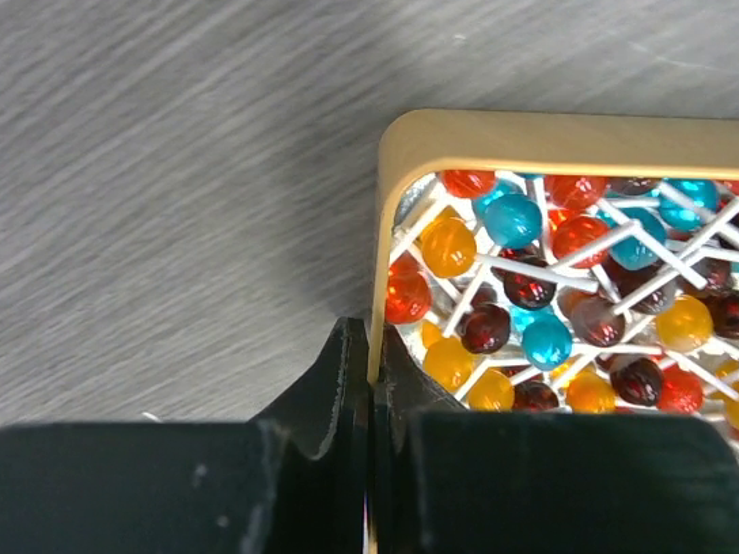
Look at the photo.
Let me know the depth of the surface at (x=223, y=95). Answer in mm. The surface at (x=223, y=95) sits about 128 mm away.
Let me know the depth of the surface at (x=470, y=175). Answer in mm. The surface at (x=470, y=175) sits about 125 mm away.
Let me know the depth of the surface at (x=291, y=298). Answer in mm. The surface at (x=291, y=298) sits about 153 mm away.
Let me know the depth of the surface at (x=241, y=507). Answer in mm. The surface at (x=241, y=507) sits about 32 mm away.
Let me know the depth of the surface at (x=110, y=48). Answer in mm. The surface at (x=110, y=48) sits about 124 mm away.
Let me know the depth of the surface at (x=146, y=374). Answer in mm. The surface at (x=146, y=374) sits about 165 mm away.
